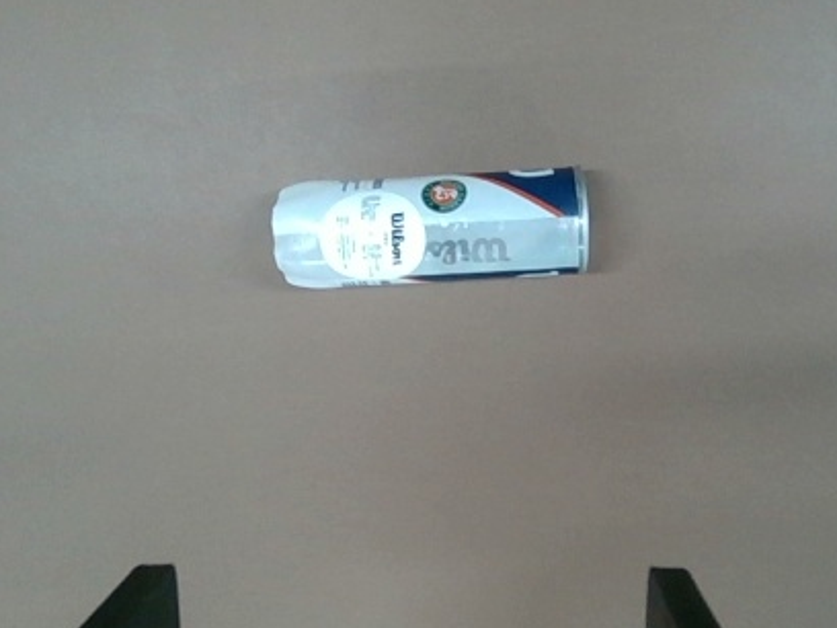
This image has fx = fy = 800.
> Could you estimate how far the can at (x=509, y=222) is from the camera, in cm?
About 52.1 cm.
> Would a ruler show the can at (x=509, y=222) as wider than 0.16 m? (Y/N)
N.
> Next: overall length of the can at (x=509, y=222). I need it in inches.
About 8.2 in.
